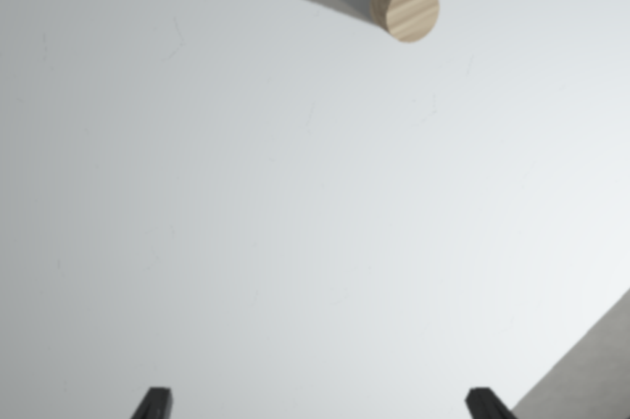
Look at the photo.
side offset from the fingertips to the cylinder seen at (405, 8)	2.6 inches right
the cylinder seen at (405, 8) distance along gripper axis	8.3 inches
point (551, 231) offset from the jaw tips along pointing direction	10.2 inches
